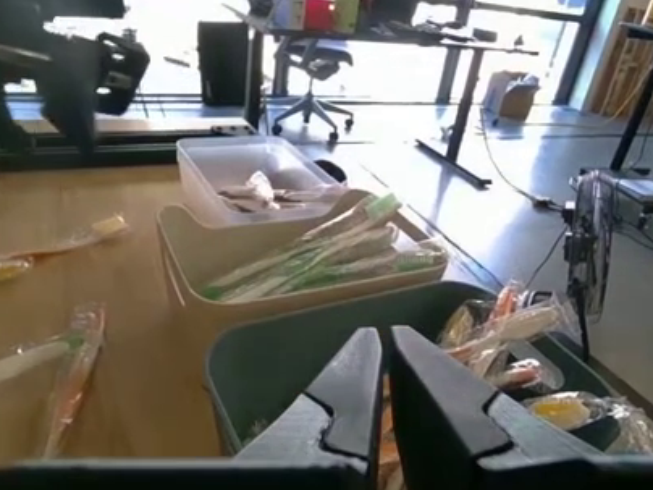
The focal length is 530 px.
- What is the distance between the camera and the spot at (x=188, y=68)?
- 361 centimetres.
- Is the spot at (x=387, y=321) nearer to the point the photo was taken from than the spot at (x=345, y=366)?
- No.
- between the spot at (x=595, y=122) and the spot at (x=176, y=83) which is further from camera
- The spot at (x=595, y=122).
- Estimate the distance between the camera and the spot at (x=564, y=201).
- 297 centimetres.
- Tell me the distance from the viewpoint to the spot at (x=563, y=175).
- 337 centimetres.
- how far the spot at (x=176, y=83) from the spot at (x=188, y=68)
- 13 centimetres.
